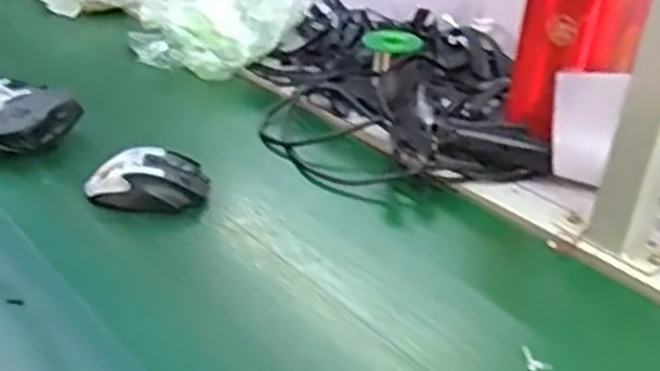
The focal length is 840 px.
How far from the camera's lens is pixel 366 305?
2.282ft

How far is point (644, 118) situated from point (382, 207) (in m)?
0.263

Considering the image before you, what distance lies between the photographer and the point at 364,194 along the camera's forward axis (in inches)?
34.32

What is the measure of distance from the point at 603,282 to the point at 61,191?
0.536 metres

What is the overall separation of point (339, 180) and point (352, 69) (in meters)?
0.218

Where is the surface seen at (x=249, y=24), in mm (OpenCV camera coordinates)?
(-107, -210, 1108)

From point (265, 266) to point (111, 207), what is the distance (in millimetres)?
176

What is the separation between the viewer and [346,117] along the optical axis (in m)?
0.991

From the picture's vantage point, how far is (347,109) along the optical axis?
99.5 centimetres

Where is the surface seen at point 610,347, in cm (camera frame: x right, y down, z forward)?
(27.0, 16.0, 85.1)

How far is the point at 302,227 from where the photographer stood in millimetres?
886

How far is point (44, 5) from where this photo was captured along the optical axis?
1273 mm

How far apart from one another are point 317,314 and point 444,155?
0.877 ft

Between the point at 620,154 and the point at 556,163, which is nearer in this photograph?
the point at 620,154

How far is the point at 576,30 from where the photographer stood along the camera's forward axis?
2.839 feet

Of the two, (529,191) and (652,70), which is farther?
(529,191)

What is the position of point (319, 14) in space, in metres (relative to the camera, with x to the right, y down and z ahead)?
(-0.019, -0.253, 1.283)

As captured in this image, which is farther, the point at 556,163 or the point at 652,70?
the point at 556,163

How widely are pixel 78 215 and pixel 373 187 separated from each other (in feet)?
0.979

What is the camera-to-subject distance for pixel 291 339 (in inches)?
26.95

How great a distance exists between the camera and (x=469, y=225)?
87.5 cm
